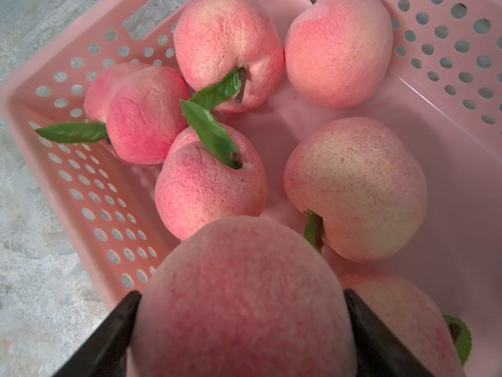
[request] fingers -> the shallow pink perforated plastic basket located at (484,99): lateral, vertical, depth? I need it in millimeters.
[reply] 164 millimetres to the right, 45 millimetres up and 106 millimetres forward.
[request] How far does the peach located at (245,319) sit to either side of the jaws? I need it in millimeters.
[reply] Just about 3 millimetres to the right.
